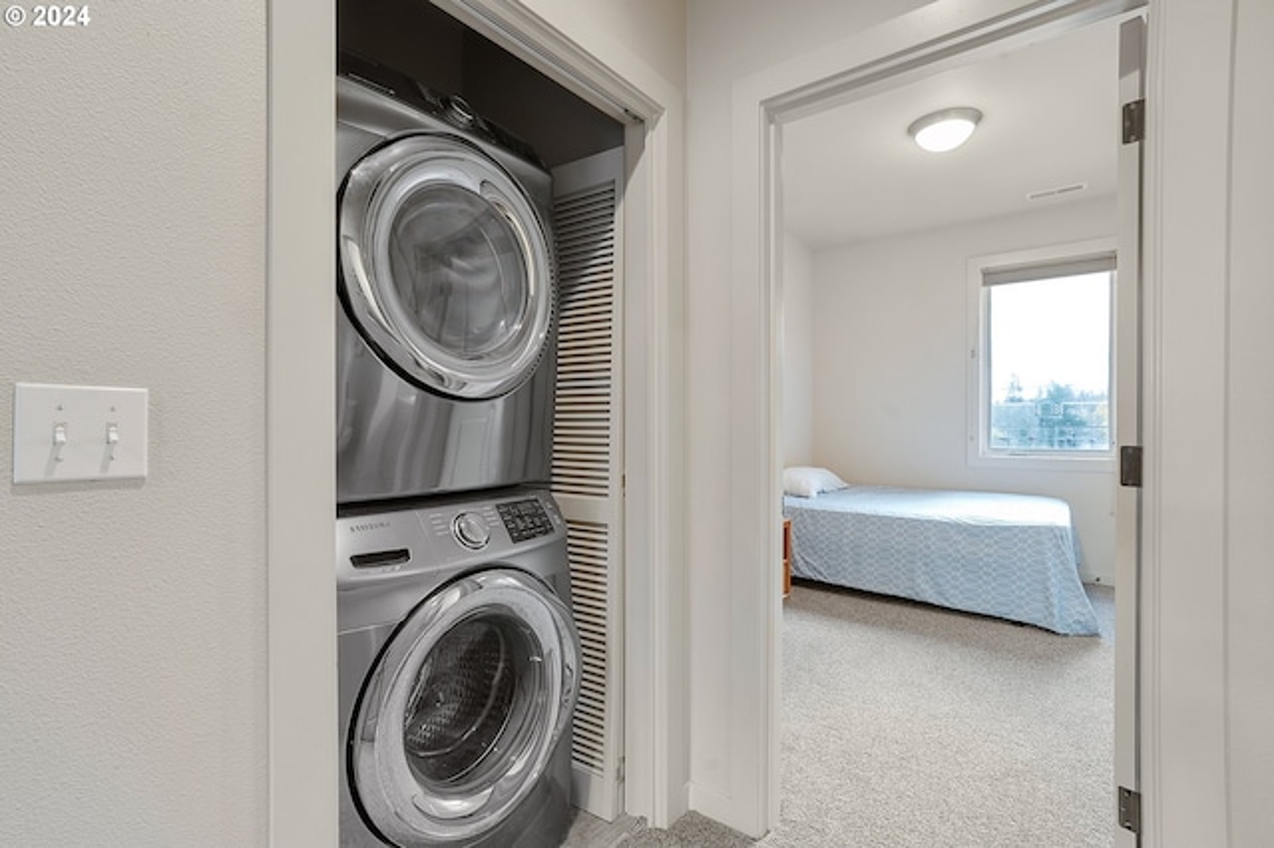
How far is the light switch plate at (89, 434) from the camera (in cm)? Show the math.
Endpoints: (12, 434), (148, 434)
Physical size ≈ 16.8 cm
Size in pixels = 148 − 12 = 136 px
Focal length ≈ 580 px
Distance = focal length × physical size / size in pixels = 580 × 16.8 / 136 = 71.6 cm
